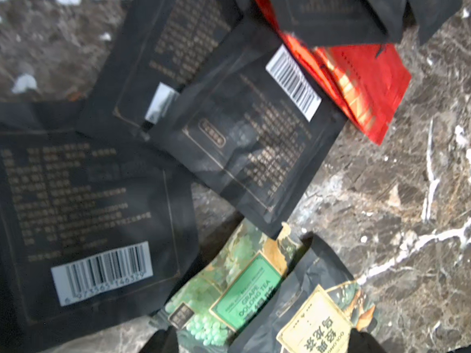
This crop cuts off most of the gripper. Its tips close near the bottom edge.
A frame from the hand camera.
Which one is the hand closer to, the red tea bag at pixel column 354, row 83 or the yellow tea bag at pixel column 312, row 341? yellow tea bag
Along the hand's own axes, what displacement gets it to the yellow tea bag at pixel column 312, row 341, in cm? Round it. 3 right / 6 down / 4 forward
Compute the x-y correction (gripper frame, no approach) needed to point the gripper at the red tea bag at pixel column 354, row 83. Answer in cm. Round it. 5 right / 7 up
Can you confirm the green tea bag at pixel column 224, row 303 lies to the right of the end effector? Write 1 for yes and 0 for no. 0
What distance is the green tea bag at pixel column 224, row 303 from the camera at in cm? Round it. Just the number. 14
